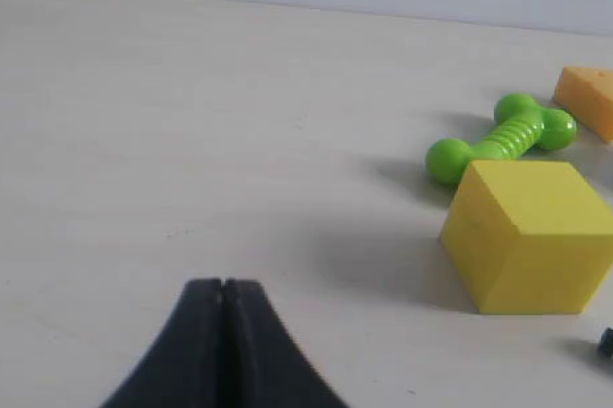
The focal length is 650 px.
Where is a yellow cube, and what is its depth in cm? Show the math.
Pixel: (532, 237)
Edge pixels: (534, 162), (534, 313)
Span in pixels = 313 - 162 = 151 px
True span: about 8.2 cm
Distance from the camera = focal length * true span / span in pixels = 650 * 8.2 / 151 = 35.3 cm
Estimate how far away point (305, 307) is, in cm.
34.7
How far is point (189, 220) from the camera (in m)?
0.395
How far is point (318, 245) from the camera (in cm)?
38.7
